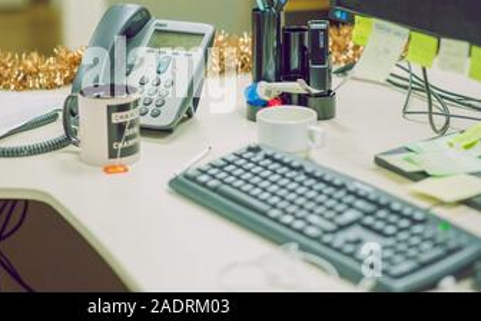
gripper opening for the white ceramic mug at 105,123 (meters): 0.09
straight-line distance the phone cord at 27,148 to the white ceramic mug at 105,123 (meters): 0.11
